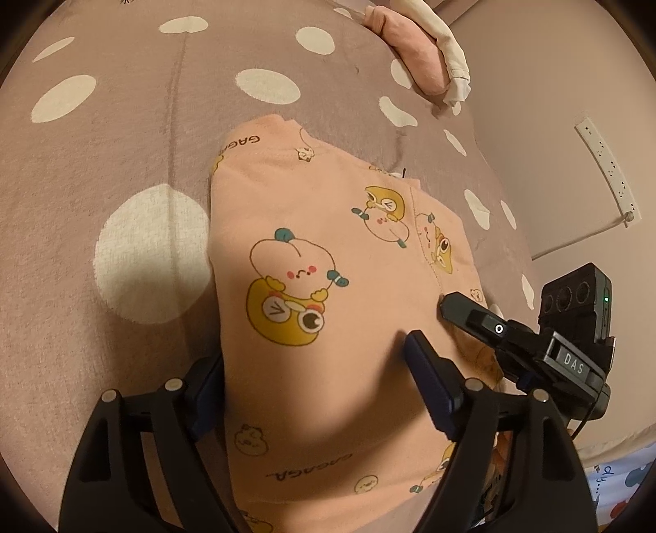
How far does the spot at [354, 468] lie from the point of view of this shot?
About 8.1 cm.

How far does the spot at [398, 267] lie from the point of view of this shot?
About 13.3 cm.

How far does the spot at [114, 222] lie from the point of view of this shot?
About 8.4 cm.

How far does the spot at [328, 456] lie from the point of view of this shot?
About 7.9 cm.

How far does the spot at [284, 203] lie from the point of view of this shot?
About 11.3 cm.

